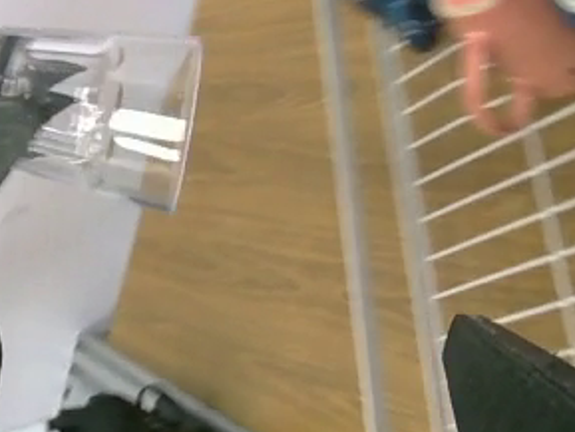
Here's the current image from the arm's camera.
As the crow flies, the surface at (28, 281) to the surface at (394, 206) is 17.8 inches.
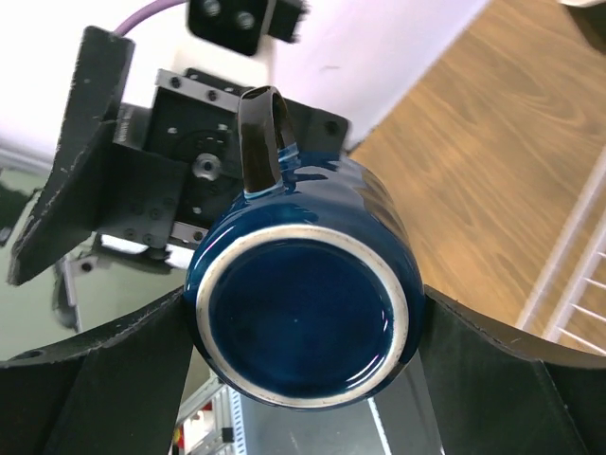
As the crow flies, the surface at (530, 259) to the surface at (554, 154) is 5.0 inches.
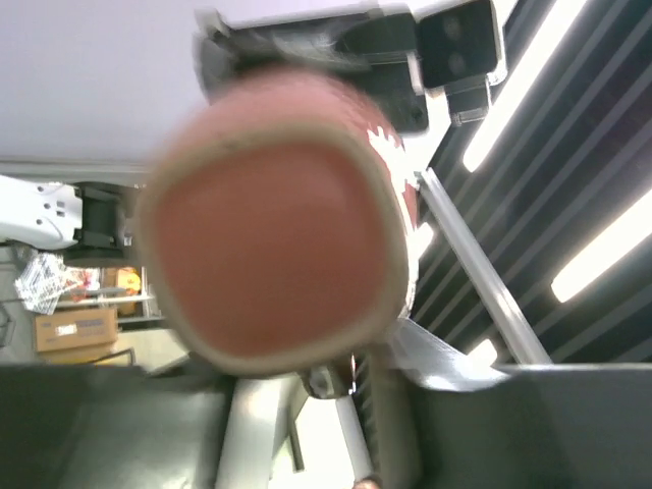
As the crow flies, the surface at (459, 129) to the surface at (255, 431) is 100.7 inches.
